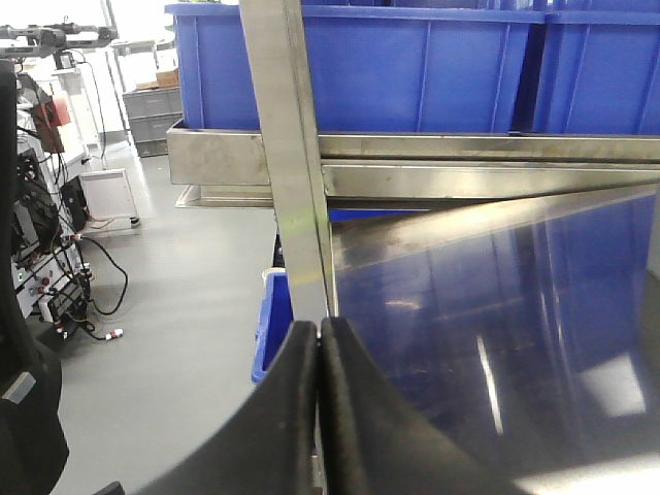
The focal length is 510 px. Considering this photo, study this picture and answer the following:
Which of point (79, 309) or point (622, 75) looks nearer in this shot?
point (622, 75)

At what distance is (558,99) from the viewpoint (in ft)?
2.226

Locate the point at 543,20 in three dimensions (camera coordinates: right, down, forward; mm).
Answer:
(280, -255, 640)

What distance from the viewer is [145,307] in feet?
7.112

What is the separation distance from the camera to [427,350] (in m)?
0.374

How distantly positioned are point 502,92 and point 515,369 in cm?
45.6

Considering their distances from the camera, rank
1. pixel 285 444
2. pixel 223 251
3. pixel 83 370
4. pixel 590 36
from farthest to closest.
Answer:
1. pixel 223 251
2. pixel 83 370
3. pixel 590 36
4. pixel 285 444

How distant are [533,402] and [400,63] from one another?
18.95 inches

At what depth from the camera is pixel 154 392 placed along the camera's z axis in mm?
1666

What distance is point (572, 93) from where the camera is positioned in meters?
0.672

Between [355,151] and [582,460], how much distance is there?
457mm

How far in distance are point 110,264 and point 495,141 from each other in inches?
96.28

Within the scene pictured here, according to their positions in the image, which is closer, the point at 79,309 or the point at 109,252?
the point at 79,309

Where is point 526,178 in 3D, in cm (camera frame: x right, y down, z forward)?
(25.6, -5.7, 63.3)

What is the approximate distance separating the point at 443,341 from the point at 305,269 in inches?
11.52

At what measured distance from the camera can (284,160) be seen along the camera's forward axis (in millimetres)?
609

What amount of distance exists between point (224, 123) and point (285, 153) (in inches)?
5.71

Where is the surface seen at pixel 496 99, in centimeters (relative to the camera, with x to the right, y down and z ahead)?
(23.9, -16.9, 69.0)

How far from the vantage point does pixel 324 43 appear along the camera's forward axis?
0.657 m

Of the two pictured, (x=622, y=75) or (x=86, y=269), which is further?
(x=86, y=269)

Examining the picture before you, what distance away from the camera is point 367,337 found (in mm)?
401

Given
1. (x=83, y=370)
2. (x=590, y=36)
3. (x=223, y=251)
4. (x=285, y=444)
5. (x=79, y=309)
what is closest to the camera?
(x=285, y=444)

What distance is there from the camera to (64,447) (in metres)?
0.864
